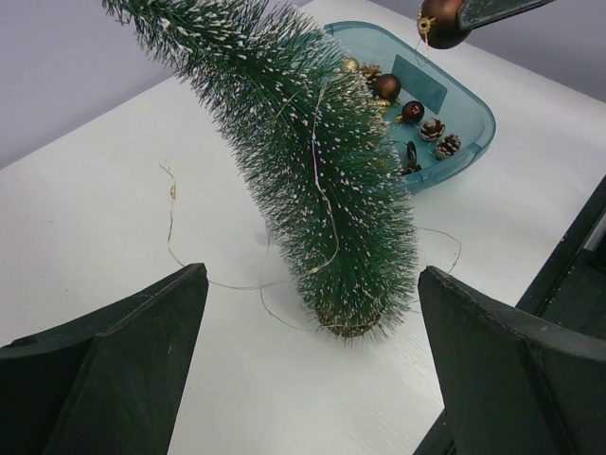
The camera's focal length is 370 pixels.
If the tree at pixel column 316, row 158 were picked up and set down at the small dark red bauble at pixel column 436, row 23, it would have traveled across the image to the right.
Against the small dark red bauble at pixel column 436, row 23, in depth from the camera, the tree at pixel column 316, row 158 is closer.
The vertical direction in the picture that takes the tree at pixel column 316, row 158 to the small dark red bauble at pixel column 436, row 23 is up.
